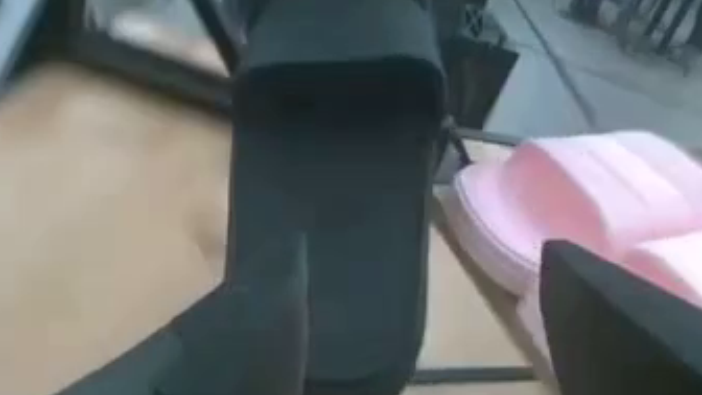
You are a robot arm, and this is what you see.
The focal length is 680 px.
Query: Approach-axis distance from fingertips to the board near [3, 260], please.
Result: 11 inches
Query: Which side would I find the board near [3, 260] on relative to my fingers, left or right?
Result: left
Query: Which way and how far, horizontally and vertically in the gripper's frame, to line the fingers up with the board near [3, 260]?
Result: left by 9 inches; down by 5 inches
